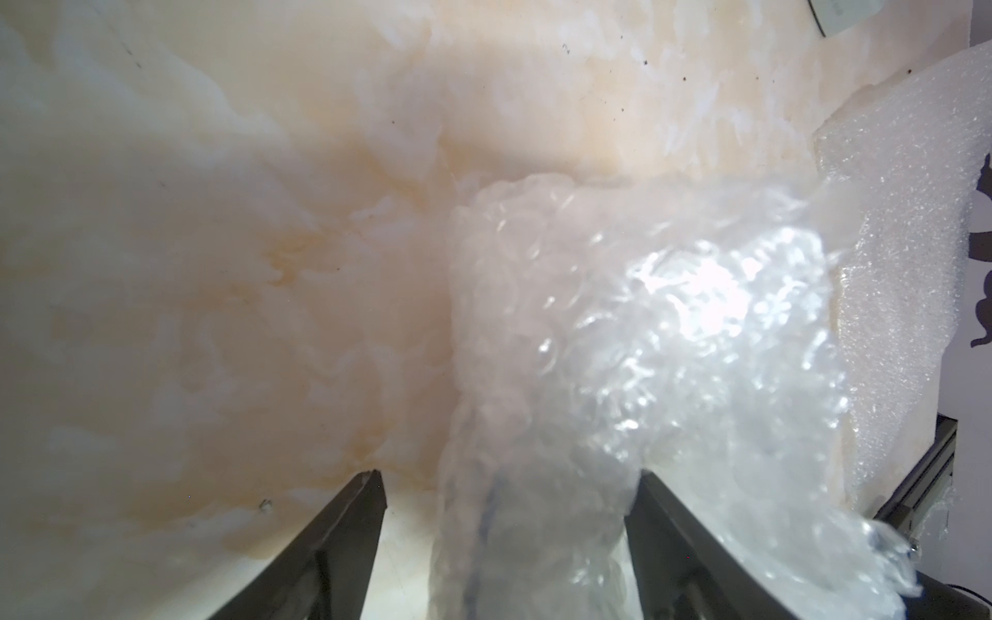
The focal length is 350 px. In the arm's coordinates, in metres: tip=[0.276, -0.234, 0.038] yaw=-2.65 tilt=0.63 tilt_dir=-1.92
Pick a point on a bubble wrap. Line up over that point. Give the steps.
Bubble wrap: pixel (907, 143)
Going straight down, the gripper lands at: (461, 455)
Error right in the picture ~ 0.404 m
Error up in the picture ~ 0.161 m
Picture right, in the arm's axes = (cos(yaw), sin(yaw)) = (cos(-2.65), sin(-2.65)) = (-0.882, -0.472)
Picture up, in the arm's axes = (-sin(yaw), cos(yaw)) = (0.472, -0.882)
Move = error right * picture right + error up * picture up = 0.404 * (-0.882, -0.472) + 0.161 * (0.472, -0.882) = (-0.280, -0.333) m
New position = tip + move = (0.276, -0.234) + (-0.280, -0.333) = (-0.004, -0.567) m
Distance to move = sqrt((-0.280)**2 + (-0.333)**2) = 0.435 m
Already lined up (within 0.02 m)? 0.435 >= 0.02, so no
